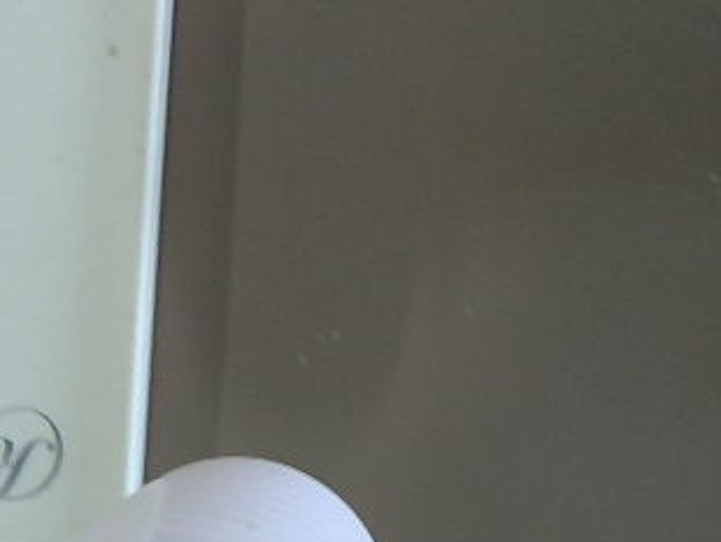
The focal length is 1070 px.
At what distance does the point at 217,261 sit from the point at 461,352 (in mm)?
70

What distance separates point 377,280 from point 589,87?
0.071 meters

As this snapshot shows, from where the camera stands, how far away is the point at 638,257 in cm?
25.7

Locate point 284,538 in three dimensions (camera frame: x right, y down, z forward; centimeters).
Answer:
(-1.2, 4.3, 17.8)

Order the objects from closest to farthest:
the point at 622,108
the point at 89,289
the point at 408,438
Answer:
the point at 622,108 → the point at 408,438 → the point at 89,289

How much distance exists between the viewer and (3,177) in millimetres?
303

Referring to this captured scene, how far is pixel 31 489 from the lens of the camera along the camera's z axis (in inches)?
12.14

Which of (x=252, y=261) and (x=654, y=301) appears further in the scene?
(x=252, y=261)

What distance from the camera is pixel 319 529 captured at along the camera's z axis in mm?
193

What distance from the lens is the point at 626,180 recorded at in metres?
0.256

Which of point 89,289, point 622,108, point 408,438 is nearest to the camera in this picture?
point 622,108

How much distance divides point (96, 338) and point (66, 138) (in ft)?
0.185

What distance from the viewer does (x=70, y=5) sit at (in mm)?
292

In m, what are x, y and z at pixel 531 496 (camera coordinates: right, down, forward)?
(0.042, 0.055, 0.270)

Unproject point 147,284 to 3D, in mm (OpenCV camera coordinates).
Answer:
(-58, 4, 291)

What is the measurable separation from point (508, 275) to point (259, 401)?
7.5 centimetres

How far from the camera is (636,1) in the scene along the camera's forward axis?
252mm

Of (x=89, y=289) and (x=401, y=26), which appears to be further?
(x=89, y=289)

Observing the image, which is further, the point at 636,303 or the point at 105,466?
the point at 105,466

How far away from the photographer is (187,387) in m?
0.294

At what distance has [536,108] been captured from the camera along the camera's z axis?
0.261m

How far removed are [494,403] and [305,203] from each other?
0.069 metres

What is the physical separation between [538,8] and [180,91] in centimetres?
9.8
